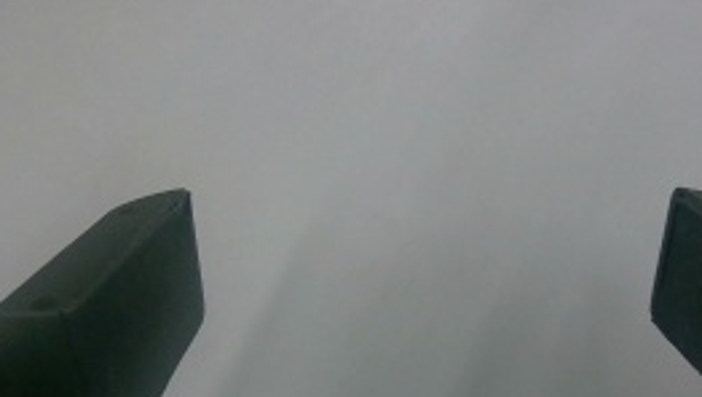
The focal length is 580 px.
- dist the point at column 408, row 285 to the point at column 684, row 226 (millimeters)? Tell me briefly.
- About 80 mm apart.
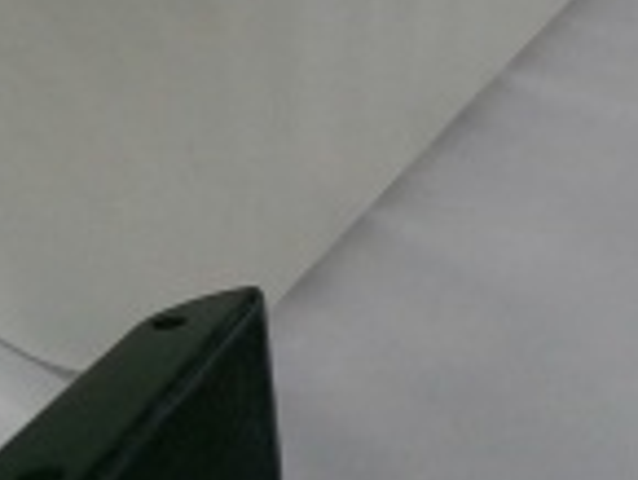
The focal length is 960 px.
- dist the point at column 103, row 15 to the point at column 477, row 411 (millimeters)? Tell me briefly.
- About 78 mm apart.
